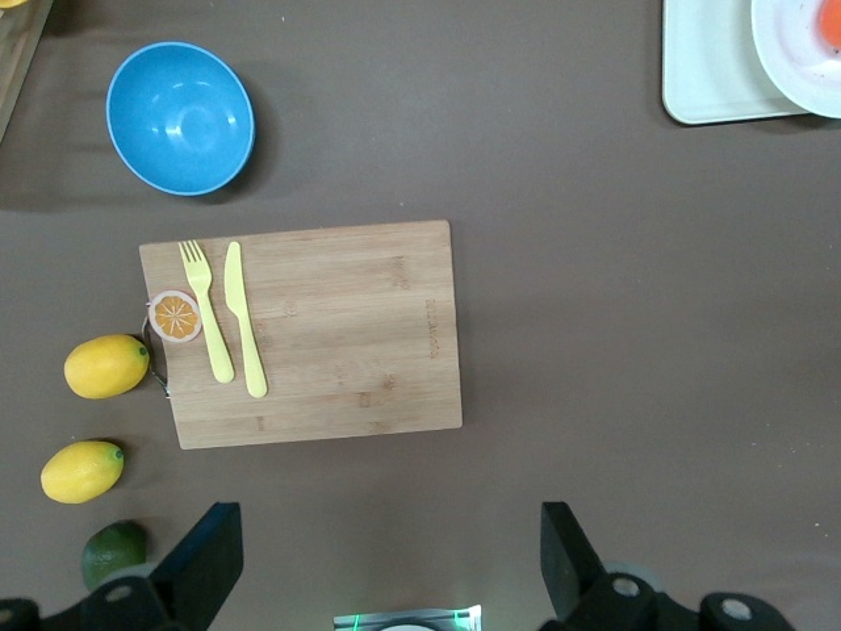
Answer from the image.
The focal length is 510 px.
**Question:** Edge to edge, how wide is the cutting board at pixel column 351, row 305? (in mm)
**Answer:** About 323 millimetres, judging by the image.

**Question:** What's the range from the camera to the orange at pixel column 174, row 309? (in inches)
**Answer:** It's about 21.5 inches away.

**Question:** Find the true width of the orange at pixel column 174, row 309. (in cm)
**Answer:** Probably around 5.5 centimetres.

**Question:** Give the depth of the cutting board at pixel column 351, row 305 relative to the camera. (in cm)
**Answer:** It's roughly 55.4 centimetres from the lens.

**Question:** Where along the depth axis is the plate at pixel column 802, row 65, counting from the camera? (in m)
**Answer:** I'd say 0.524 metres.

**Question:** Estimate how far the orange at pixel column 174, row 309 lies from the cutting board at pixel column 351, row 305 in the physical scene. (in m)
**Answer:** Somewhere around 0.191 metres.

